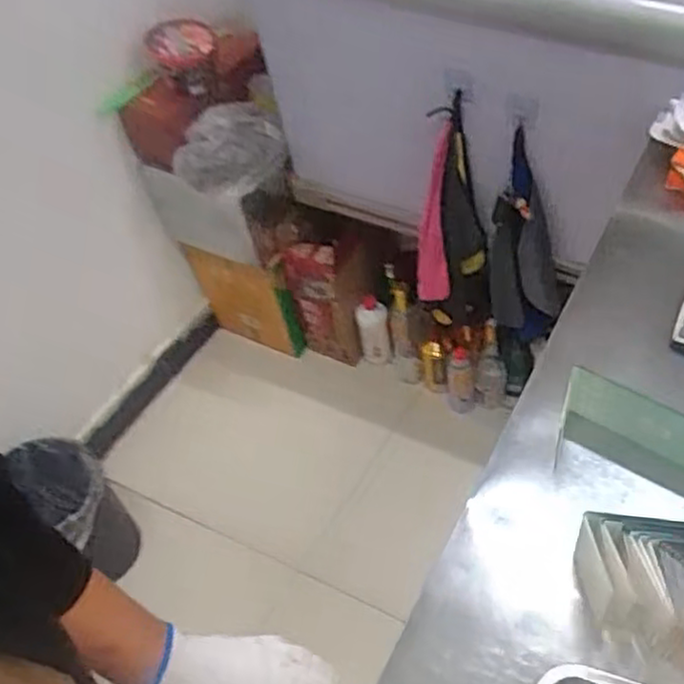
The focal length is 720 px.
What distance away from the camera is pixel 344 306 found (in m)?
1.760

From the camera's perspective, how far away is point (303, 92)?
1464 mm

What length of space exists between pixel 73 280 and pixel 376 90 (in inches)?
33.22

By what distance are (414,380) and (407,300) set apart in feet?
0.708

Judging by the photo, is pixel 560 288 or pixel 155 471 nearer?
pixel 560 288

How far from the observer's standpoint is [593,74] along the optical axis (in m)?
1.094

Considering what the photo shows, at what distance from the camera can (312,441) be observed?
184.5 cm

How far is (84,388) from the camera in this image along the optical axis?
1.862m

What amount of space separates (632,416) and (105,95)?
4.190ft

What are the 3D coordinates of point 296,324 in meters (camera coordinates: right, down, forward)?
(-0.101, -0.028, 1.873)

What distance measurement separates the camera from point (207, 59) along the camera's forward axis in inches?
63.56

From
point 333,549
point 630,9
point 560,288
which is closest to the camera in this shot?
point 630,9

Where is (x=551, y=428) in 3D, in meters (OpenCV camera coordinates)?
(0.232, 0.097, 0.766)

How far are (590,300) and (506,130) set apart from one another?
0.448 meters

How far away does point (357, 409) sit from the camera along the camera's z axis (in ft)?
5.971

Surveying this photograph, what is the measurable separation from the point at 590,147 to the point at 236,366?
3.440 feet

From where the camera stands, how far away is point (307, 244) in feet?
5.542

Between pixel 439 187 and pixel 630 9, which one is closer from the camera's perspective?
pixel 630 9

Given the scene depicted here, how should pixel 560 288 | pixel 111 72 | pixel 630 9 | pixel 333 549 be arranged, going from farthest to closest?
pixel 333 549 > pixel 111 72 > pixel 560 288 > pixel 630 9

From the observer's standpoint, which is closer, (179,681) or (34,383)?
(179,681)

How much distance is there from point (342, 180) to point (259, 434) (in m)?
0.686

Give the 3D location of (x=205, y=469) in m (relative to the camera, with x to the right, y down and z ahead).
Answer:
(-0.336, 0.339, 1.896)

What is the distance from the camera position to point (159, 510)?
1684mm
